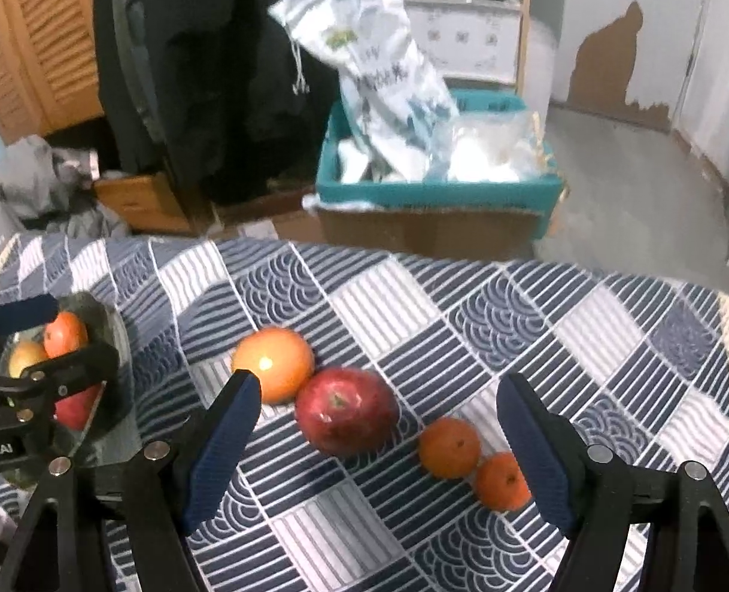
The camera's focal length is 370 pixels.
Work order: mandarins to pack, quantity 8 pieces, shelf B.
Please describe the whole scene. Several round orange and red fruits sit on a blue and white patterned cloth, with more fruit in a container at the left edge. Dark gripper parts reach in from the bottom and left of the view. Behind the cloth are a teal bin with plastic bags, some dark hanging fabric and a gray floor.
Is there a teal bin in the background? Yes, there is a teal bin in the background.
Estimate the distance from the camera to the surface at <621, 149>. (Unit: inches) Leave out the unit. 43.1
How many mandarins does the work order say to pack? The work order says to pack 8 pieces.
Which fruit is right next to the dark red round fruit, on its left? A big orange is right next to the dark red fruit, on its left.
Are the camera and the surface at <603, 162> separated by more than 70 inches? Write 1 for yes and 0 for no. 0
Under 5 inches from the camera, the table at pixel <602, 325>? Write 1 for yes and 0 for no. 0
